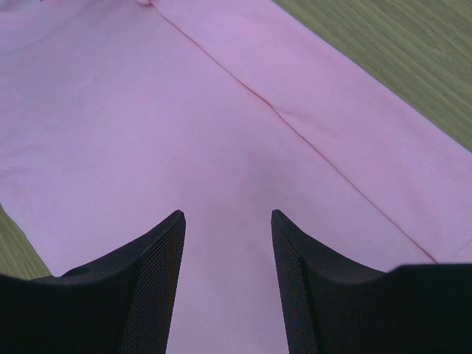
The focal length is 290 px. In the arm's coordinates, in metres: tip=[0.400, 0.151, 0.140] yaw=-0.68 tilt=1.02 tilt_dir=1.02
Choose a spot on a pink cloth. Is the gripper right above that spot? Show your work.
Pink cloth: pixel (209, 108)
Where the gripper would land: (259, 217)
Offset right in the picture ≈ -0.046 m
Offset up in the picture ≈ 0.105 m
Picture right, in the arm's axes = (cos(yaw), sin(yaw)) = (cos(-0.68), sin(-0.68)) = (0.778, -0.629)
Picture up, in the arm's axes = (-sin(yaw), cos(yaw)) = (0.629, 0.778)
Move = offset right · picture right + offset up · picture up = -0.046 · (0.778, -0.629) + 0.105 · (0.629, 0.778) = (0.030, 0.111) m
New position = tip + move = (0.400, 0.151) + (0.030, 0.111) = (0.430, 0.262) m
Length of the move = √(0.030² + 0.111²) = 0.115 m
Lined up (within 0.02 m)? 0.115 ≥ 0.02, so no
